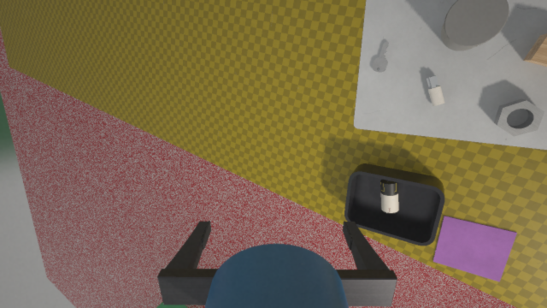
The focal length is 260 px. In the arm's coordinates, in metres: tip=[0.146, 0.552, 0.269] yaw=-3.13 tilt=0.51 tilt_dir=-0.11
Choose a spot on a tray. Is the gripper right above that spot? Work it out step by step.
Tray: at (409, 204)
Spot straight below the gripper: (368, 130)
Gap right in the picture ≈ 0.078 m
Gap up in the picture ≈ -0.114 m
Picture right, in the arm's axes = (cos(yaw), sin(yaw)) = (cos(-3.13), sin(-3.13)) = (-1.000, -0.012)
Picture up, in the arm's axes = (-sin(yaw), cos(yaw)) = (0.012, -1.000)
Move = gap right × picture right + gap up × picture up = 0.078 × (-1.000, -0.012) + (-0.114) × (0.012, -1.000) = (-0.079, 0.113) m
New position = tip + move = (0.146, 0.552) + (-0.079, 0.113) = (0.067, 0.665) m
Distance to move = √((-0.079)² + 0.113²) = 0.138 m
Lined up (within 0.02 m)? 0.138 ≥ 0.02, so no
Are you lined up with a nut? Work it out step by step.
Nut: at (524, 127)
Spot straight below the gripper: (368, 130)
Gap right in the picture ≈ 0.184 m
Gap up in the picture ≈ 0.028 m
Picture right, in the arm's axes = (cos(yaw), sin(yaw)) = (cos(-3.13), sin(-3.13)) = (-1.000, -0.012)
Picture up, in the arm's axes = (-sin(yaw), cos(yaw)) = (0.012, -1.000)
Move = gap right × picture right + gap up × picture up = 0.184 × (-1.000, -0.012) + 0.028 × (0.012, -1.000) = (-0.184, -0.030) m
New position = tip + move = (0.146, 0.552) + (-0.184, -0.030) = (-0.038, 0.522) m
Distance to move = √((-0.184)² + (-0.030)²) = 0.186 m
Lined up (within 0.02 m)? 0.186 ≥ 0.02, so no
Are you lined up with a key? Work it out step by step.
Key: at (381, 60)
Spot straight below the gripper: (368, 130)
Gap right in the picture ≈ 0.009 m
Gap up in the picture ≈ 0.108 m
Picture right, in the arm's axes = (cos(yaw), sin(yaw)) = (cos(-3.13), sin(-3.13)) = (-1.000, -0.012)
Picture up, in the arm's axes = (-sin(yaw), cos(yaw)) = (0.012, -1.000)
Move = gap right × picture right + gap up × picture up = 0.009 × (-1.000, -0.012) + 0.108 × (0.012, -1.000) = (-0.008, -0.108) m
New position = tip + move = (0.146, 0.552) + (-0.008, -0.108) = (0.138, 0.444) m
Distance to move = √((-0.008)² + (-0.108)²) = 0.108 m
Lined up (within 0.02 m)? 0.108 ≥ 0.02, so no
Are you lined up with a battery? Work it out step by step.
Battery: at (389, 196)
Spot straight below the gripper: (368, 130)
Gap right in the picture ≈ 0.048 m
Gap up in the picture ≈ -0.096 m
Picture right, in the arm's axes = (cos(yaw), sin(yaw)) = (cos(-3.13), sin(-3.13)) = (-1.000, -0.012)
Picture up, in the arm's axes = (-sin(yaw), cos(yaw)) = (0.012, -1.000)
Move = gap right × picture right + gap up × picture up = 0.048 × (-1.000, -0.012) + (-0.096) × (0.012, -1.000) = (-0.049, 0.095) m
New position = tip + move = (0.146, 0.552) + (-0.049, 0.095) = (0.097, 0.647) m
Distance to move = √((-0.049)² + 0.095²) = 0.107 m
Lined up (within 0.02 m)? 0.107 ≥ 0.02, so no
